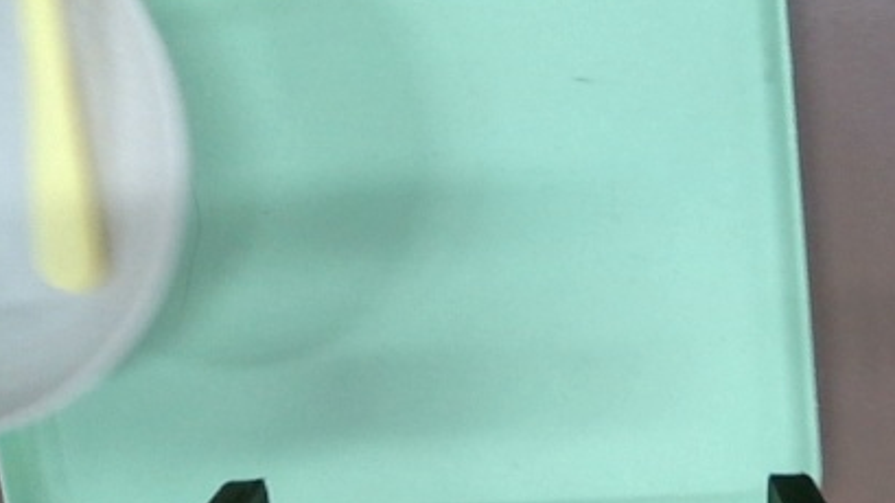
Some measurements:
Mirror this picture across its vertical midline: is the plate near (29,344) now right or left of centre?
Answer:
right
Where would the plate near (29,344) land, bottom or top, once the image is given a quarter-turn clockwise?
Answer:
top
